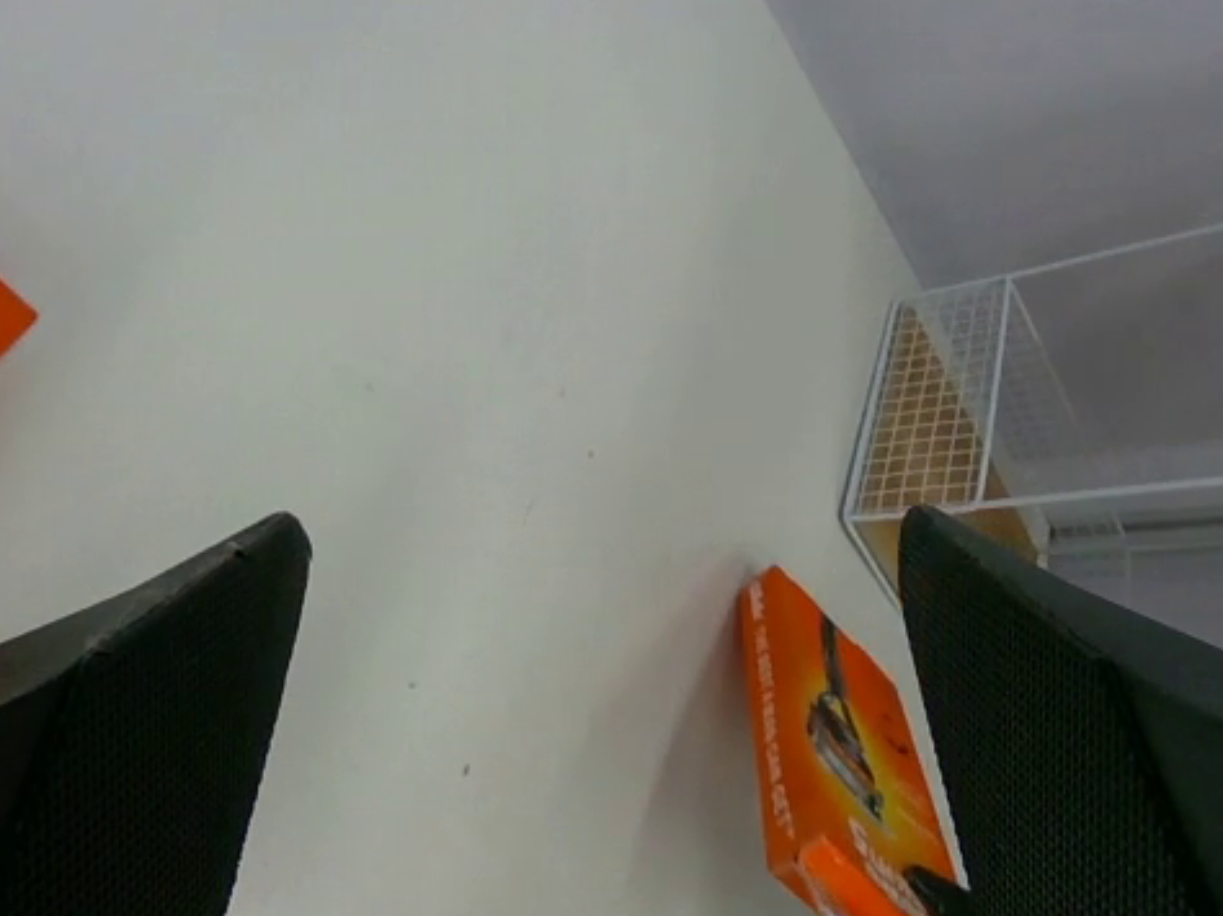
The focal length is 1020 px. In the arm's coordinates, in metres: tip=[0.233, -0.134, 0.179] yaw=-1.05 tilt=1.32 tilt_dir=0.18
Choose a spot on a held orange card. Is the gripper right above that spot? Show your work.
Held orange card: pixel (847, 777)
Going straight down, the gripper lands at: (48, 593)
Offset right in the picture ≈ 0.269 m
Offset up in the picture ≈ -0.058 m
Picture right, in the arm's axes = (cos(yaw), sin(yaw)) = (cos(-1.05), sin(-1.05)) = (0.498, -0.867)
Picture up, in the arm's axes = (-sin(yaw), cos(yaw)) = (0.867, 0.498)
Move = offset right · picture right + offset up · picture up = 0.269 · (0.498, -0.867) + (-0.058) · (0.867, 0.498) = (0.084, -0.262) m
Target = tip + move = (0.233, -0.134) + (0.084, -0.262) = (0.317, -0.396) m
Length of the move = √(0.084² + (-0.262)²) = 0.275 m
Lined up (within 0.02 m)? 0.275 ≥ 0.02, so no
